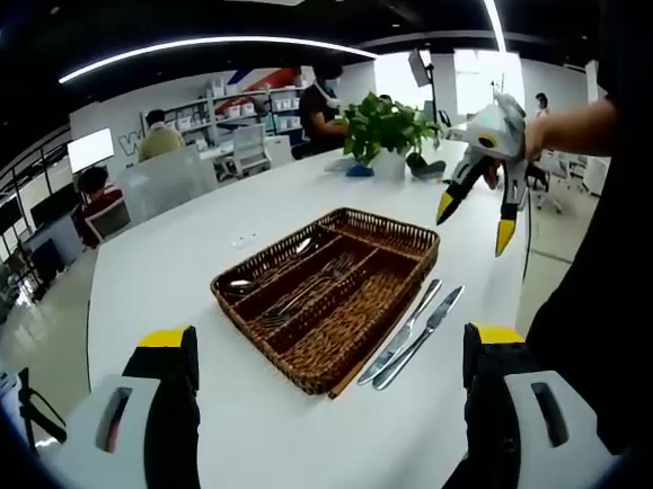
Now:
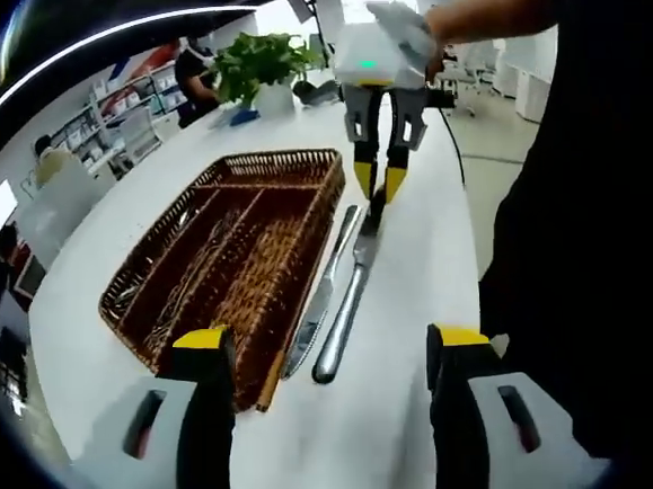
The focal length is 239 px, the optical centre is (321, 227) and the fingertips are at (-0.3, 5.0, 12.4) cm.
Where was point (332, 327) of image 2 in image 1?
[399, 357]
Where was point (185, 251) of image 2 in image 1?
[302, 273]
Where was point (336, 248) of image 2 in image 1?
[419, 307]
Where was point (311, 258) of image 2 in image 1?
[401, 308]
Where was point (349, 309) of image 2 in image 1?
[414, 349]
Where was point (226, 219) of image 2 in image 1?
[339, 259]
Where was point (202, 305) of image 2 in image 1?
[312, 315]
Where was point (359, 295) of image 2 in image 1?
[422, 342]
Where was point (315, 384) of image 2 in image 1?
[375, 389]
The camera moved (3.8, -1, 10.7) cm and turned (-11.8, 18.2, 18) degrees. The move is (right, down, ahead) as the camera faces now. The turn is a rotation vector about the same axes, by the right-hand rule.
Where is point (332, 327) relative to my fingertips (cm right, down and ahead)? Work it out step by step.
Same point in image 1: (399, 357)
Lens distortion: too large to triangulate
Depth ≈ 20.3 cm
Right of the camera ≈ 0.9 cm
Down from the camera ≈ 9.0 cm
Offset = (right, down, depth) - fingertips = (0.9, 9.0, 20.3) - (-0.3, 5.0, 12.4) = (1.2, 4.0, 7.9) cm
Between the fingers? no
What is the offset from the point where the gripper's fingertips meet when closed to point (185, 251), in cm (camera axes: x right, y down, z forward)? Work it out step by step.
Same point in image 1: (302, 273)
Lens distortion: too large to triangulate
Depth ≈ 28.3 cm
Right of the camera ≈ -18.4 cm
Down from the camera ≈ 3.2 cm
Offset = (right, down, depth) - fingertips = (-18.4, 3.2, 28.3) - (-0.3, 5.0, 12.4) = (-18.1, -1.8, 15.9) cm
Between the fingers? no
